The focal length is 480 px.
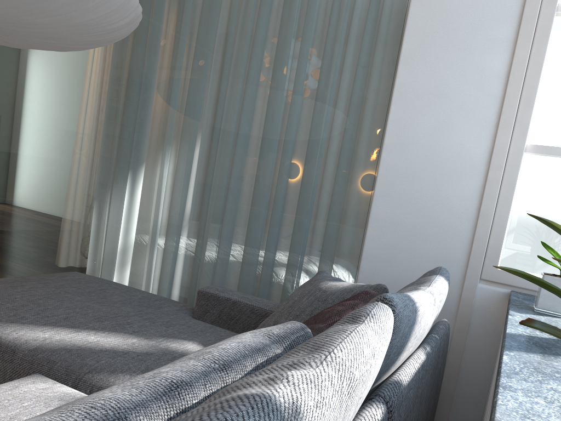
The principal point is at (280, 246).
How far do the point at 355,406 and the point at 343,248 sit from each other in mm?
1597

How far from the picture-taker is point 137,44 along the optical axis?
2739 millimetres

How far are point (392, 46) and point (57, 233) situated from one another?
2281 millimetres

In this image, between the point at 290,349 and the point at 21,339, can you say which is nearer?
the point at 290,349

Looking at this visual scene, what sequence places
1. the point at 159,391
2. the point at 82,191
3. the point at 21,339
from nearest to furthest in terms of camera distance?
the point at 159,391
the point at 21,339
the point at 82,191

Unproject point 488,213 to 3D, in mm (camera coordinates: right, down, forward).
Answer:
(836, -134, 1949)

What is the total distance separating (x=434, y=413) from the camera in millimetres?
1802

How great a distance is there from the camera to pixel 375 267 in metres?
2.18

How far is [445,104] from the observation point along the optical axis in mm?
2018

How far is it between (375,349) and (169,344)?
1155 millimetres

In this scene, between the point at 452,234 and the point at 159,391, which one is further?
the point at 452,234

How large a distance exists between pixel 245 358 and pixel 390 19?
1.88m

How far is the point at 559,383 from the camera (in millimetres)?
826

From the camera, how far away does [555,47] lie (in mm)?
24438

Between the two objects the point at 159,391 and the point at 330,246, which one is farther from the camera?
the point at 330,246

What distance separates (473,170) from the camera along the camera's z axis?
1.98 metres

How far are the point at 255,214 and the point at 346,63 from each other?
83 centimetres

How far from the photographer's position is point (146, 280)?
9.09ft

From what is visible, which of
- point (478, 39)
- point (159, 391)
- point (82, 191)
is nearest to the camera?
point (159, 391)

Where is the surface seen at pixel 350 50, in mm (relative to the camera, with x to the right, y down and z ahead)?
(318, -887, 2191)

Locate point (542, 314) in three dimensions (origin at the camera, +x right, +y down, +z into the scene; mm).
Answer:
(808, 208, 1494)

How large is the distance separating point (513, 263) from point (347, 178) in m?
27.3

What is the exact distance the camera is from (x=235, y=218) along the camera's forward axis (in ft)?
8.17
